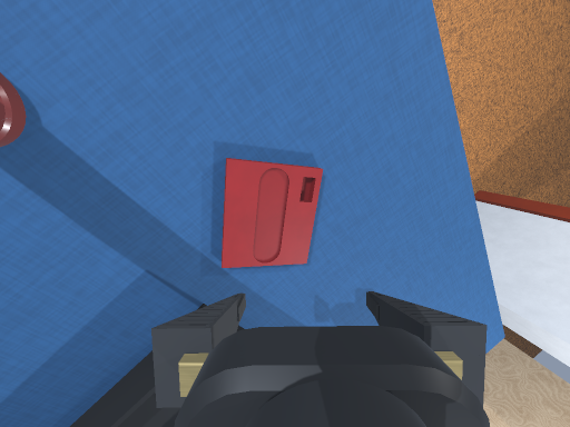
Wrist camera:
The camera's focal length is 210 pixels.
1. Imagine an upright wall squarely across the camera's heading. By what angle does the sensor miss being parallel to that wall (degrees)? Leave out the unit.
64
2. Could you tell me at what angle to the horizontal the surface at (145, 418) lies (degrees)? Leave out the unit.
0
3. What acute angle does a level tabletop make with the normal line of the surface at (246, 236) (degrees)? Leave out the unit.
90
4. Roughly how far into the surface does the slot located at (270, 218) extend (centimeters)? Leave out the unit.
0.4
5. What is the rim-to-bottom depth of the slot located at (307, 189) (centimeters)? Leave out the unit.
1.4
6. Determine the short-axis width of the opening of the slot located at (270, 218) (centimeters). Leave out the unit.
4.5
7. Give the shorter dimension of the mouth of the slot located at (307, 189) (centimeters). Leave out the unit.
2.1
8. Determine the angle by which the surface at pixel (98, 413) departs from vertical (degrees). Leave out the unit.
0
